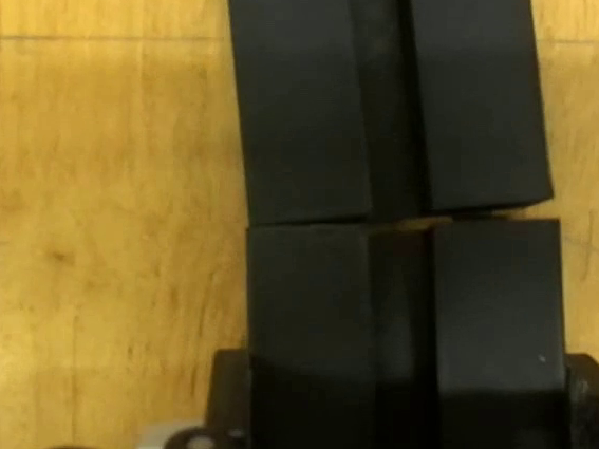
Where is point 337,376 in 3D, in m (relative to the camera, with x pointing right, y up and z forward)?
(0.007, -0.030, 0.150)

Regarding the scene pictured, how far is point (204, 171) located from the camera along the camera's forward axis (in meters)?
0.17

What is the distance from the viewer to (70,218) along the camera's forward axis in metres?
0.17

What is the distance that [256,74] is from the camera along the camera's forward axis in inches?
6.33

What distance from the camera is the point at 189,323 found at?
0.17m

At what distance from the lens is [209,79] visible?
17.8cm

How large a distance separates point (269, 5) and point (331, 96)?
23mm

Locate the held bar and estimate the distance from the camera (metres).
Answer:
[408, 377], 0.157 metres

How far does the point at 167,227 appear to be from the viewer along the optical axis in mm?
172

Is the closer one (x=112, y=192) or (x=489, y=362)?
(x=489, y=362)

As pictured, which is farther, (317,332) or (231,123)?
(231,123)

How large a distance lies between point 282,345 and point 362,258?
0.076 feet

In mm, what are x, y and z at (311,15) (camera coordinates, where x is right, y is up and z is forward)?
(2, 43, 163)

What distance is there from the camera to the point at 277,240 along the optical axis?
0.15m

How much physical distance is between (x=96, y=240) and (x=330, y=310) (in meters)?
0.06

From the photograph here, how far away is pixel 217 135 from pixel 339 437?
0.237 ft

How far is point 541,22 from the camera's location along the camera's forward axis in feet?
0.61
